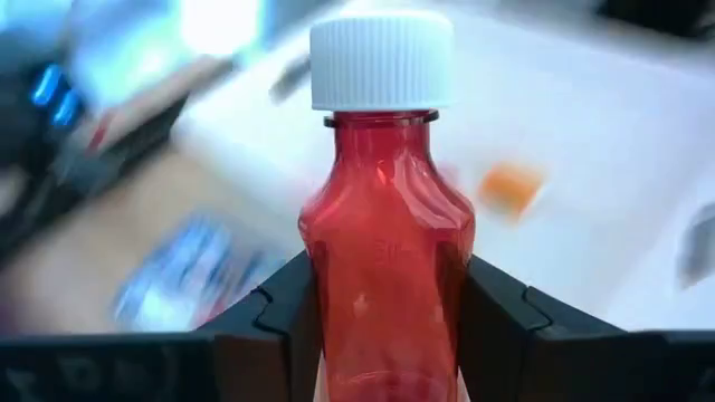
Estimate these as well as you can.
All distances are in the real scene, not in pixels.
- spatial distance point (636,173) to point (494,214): 15.6 centimeters
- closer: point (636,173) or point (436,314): point (436,314)
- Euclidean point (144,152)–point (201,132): 8.9 centimeters
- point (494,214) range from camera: 43.7 centimeters
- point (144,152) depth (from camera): 55.5 centimeters
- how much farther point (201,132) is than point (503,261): 16.9 centimeters
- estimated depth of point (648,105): 42.4 centimeters
